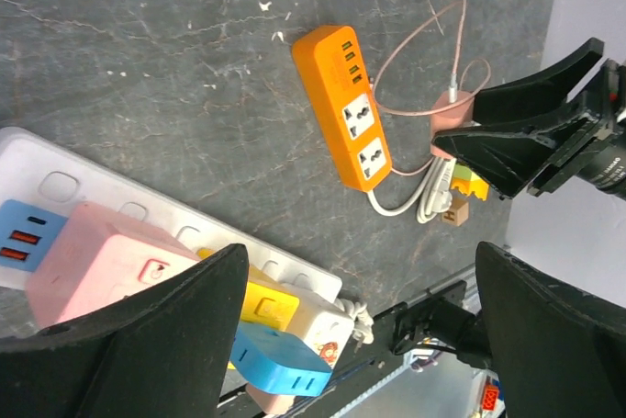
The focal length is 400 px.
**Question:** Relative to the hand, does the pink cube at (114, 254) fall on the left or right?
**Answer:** My answer: left.

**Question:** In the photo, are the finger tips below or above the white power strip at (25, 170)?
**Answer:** In the photo, the finger tips are below the white power strip at (25, 170).

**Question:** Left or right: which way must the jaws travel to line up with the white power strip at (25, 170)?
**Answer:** Pretty sure it's left.

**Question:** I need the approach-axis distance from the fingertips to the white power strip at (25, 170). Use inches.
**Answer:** 2.4 inches in the pointing direction.

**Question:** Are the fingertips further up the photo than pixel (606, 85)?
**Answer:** No.

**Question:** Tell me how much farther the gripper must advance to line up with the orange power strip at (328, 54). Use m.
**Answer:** Around 0.219 meters to go.

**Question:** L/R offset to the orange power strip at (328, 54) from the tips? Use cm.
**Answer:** Roughly 2.7 centimeters left for the orange power strip at (328, 54).

